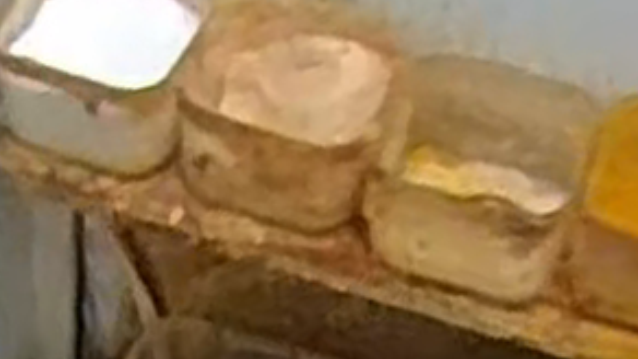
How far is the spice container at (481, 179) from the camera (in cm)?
69.8
